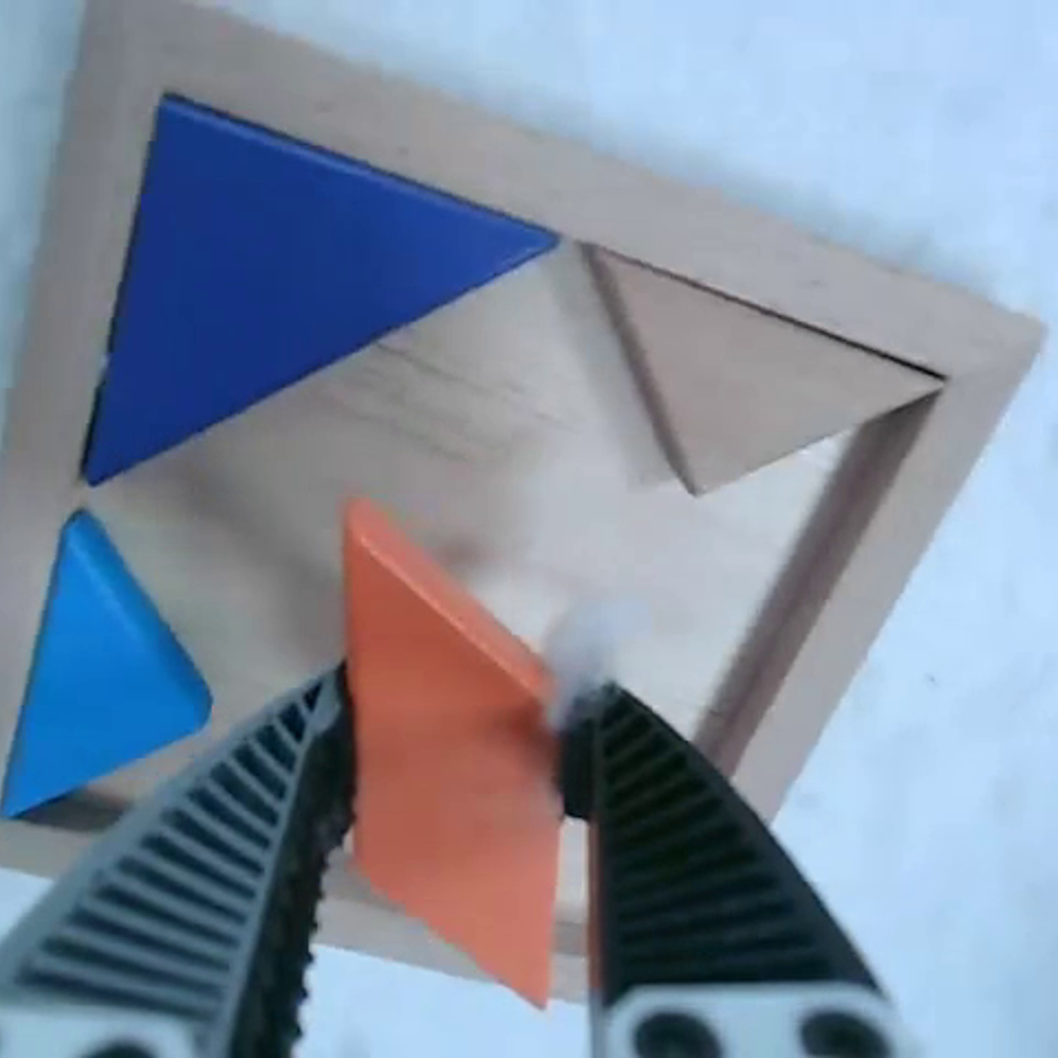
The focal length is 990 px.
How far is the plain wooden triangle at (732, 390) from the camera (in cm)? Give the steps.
Actual size ≈ 2.5 cm
Opposite edges: (694, 492), (762, 313)
Apparent size = √((762 - 694)² + (492 - 313)²) = 191 px
Distance from the camera = focal length · actual size / apparent size = 990 · 2.5 / 191 = 13.0 cm
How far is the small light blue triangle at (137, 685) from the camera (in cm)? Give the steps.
Actual size ≈ 2.5 cm
Opposite edges: (33, 661), (211, 703)
Apparent size = √((211 - 33)² + (703 - 661)²) = 183 px
Distance from the camera = focal length · actual size / apparent size = 990 · 2.5 / 183 = 13.5 cm
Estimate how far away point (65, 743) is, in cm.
14.2
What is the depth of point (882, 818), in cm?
16.4
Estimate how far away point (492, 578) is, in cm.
14.3
